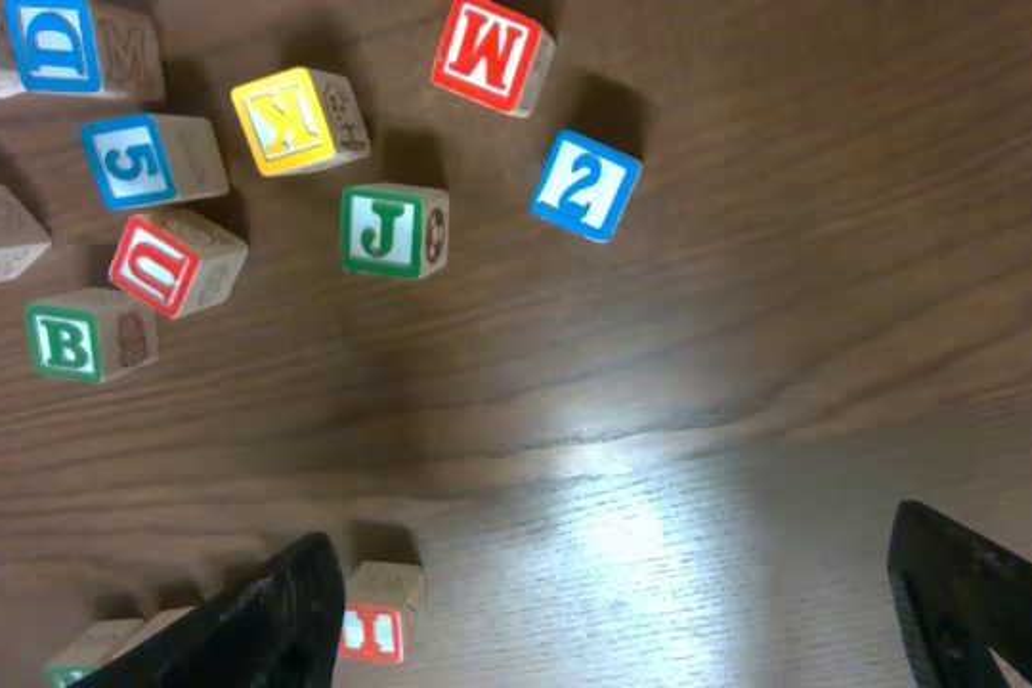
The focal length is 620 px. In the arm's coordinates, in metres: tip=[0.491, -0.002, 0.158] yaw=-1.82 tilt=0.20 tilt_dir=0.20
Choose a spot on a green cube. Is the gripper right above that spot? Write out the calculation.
Green cube: at (396, 216)
Spot straight below the gripper: (634, 330)
Error right in the image ≈ -0.083 m
Error up in the image ≈ 0.046 m
Image right, in the arm's axes = (cos(yaw), sin(yaw)) = (cos(-1.82), sin(-1.82)) = (-0.247, -0.969)
Image up, in the arm's axes = (-sin(yaw), cos(yaw)) = (0.969, -0.247)
Move = error right * image right + error up * image up = -0.083 * (-0.247, -0.969) + 0.046 * (0.969, -0.247) = (0.065, 0.069) m
Goal = tip + move = (0.491, -0.002) + (0.065, 0.069) = (0.556, 0.067) m
Length of the move = sqrt(0.065^2 + 0.069^2) = 0.095 m
Lined up (within 0.02 m)? 0.095 >= 0.02, so no
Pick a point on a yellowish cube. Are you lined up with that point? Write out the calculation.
Yellowish cube: at (299, 107)
Spot straight below the gripper: (634, 330)
Error right in the image ≈ -0.114 m
Error up in the image ≈ 0.082 m
Image right, in the arm's axes = (cos(yaw), sin(yaw)) = (cos(-1.82), sin(-1.82)) = (-0.247, -0.969)
Image up, in the arm's axes = (-sin(yaw), cos(yaw)) = (0.969, -0.247)
Move = error right * image right + error up * image up = -0.114 * (-0.247, -0.969) + 0.082 * (0.969, -0.247) = (0.108, 0.090) m
Goal = tip + move = (0.491, -0.002) + (0.108, 0.090) = (0.599, 0.088) m
Length of the move = sqrt(0.108^2 + 0.090^2) = 0.141 m
Lined up (within 0.02 m)? 0.141 >= 0.02, so no
